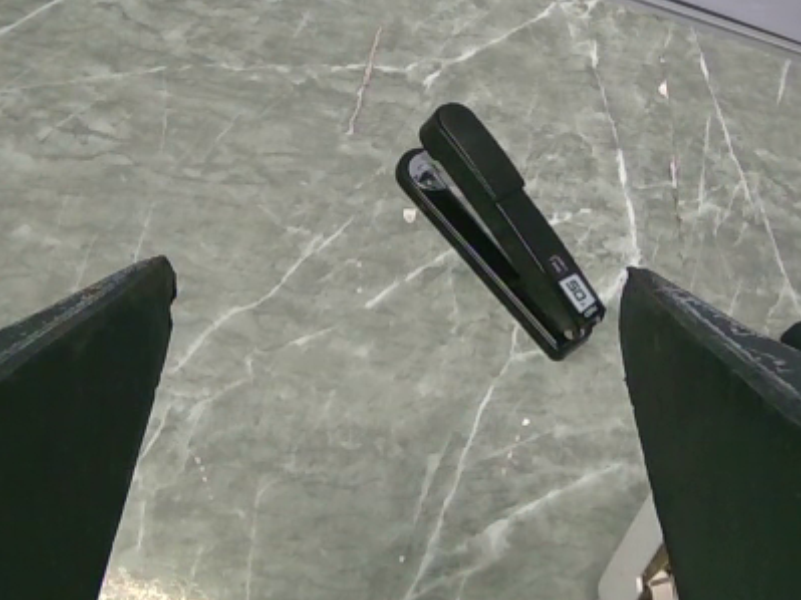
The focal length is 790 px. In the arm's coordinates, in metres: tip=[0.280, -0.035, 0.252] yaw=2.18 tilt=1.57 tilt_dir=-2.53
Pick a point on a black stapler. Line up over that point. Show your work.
Black stapler: pixel (460, 179)
Going straight down, the gripper lands at: (244, 579)
Gap right in the image ~ 0.083 m
Gap up in the image ~ 0.202 m
Image right, in the arm's axes = (cos(yaw), sin(yaw)) = (cos(2.18), sin(2.18)) = (-0.572, 0.820)
Image up, in the arm's axes = (-sin(yaw), cos(yaw)) = (-0.820, -0.572)
Move = gap right * image right + gap up * image up = 0.083 * (-0.572, 0.820) + 0.202 * (-0.820, -0.572) = (-0.213, -0.047) m
Target = tip + move = (0.280, -0.035) + (-0.213, -0.047) = (0.067, -0.082) m
Distance to move = sqrt((-0.213)**2 + (-0.047)**2) = 0.218 m
Lined up to begin with (within 0.02 m)? 0.218 >= 0.02, so no
